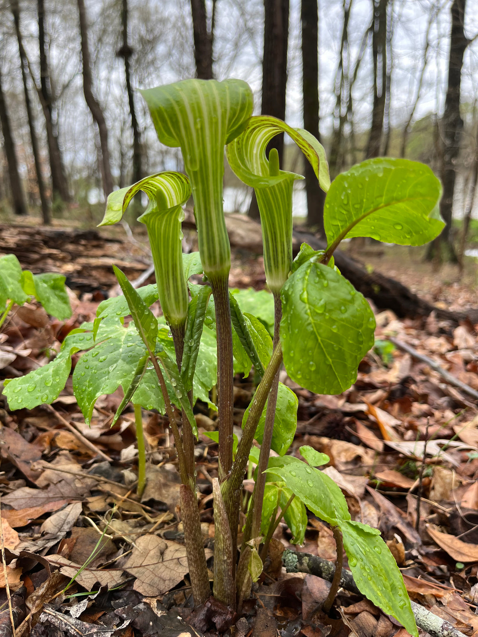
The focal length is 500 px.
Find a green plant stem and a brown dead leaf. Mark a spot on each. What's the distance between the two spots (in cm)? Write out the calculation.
Green plant stem: pixel (266, 428), depth ≈ 23.2 cm
Brown dead leaf: pixel (157, 565), depth ≈ 28.5 cm
Gap in the image plane ≈ 10.8 cm
Depth gap = 28.5 − 23.2 = 5.3 cm
Distance = √(gap in the image plane² + depth gap²) = √(10.8² + 5.3²) = 12.0 cm
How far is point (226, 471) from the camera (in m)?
0.232
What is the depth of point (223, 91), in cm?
17.5
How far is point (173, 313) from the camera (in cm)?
22.4
